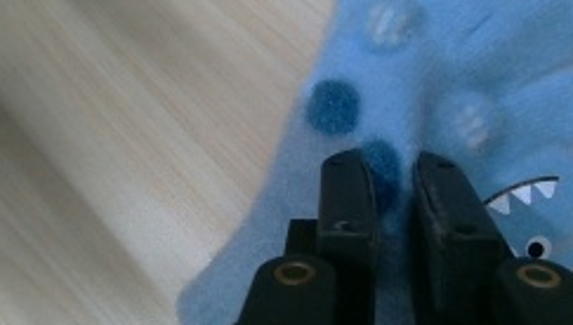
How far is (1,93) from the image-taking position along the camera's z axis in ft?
0.66

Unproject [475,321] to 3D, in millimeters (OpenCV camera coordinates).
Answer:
(26, 22, 68)

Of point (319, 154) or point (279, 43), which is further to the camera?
point (279, 43)

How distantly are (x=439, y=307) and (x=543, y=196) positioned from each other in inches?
1.82

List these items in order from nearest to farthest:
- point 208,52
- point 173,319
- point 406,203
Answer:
point 406,203 < point 173,319 < point 208,52

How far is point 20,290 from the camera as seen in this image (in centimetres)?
18.0

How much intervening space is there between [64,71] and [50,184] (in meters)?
0.04

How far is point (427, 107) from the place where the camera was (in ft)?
0.31

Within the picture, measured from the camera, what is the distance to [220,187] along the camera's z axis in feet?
0.56

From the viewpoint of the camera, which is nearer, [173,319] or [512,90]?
[512,90]

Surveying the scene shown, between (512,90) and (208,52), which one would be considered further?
(208,52)

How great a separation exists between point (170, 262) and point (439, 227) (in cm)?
11.7

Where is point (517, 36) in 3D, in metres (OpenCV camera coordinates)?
(0.044, -0.024, 0.093)

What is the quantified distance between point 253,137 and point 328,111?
0.08 m

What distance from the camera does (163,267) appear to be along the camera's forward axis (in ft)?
0.56

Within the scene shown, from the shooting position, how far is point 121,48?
195 mm

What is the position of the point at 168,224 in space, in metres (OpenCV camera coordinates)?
(-0.038, 0.020, 0.173)

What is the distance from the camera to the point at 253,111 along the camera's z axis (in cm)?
17.6

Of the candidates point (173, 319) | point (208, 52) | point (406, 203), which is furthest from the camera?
point (208, 52)

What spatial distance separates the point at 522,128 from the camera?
0.10m

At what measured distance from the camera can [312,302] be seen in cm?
6.1

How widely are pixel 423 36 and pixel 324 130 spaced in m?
0.03
